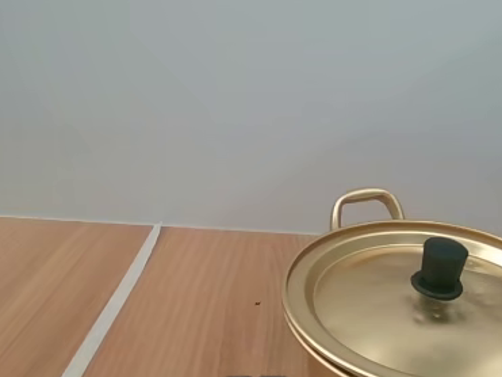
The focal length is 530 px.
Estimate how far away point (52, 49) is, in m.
0.416
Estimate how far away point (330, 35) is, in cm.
40.4
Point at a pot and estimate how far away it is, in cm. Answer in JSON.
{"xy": [448, 338], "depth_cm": 25.1}
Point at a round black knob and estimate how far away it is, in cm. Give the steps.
Position in the image: (443, 263)
Edge pixels: (432, 298), (451, 240)
Apparent size = √((451 − 432)² + (298 − 240)²) = 61 px
Actual size ≈ 3.2 cm
Distance from the camera = focal length × actual size / apparent size = 530 × 3.2 / 61 = 27.8 cm
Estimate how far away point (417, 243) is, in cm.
34.7
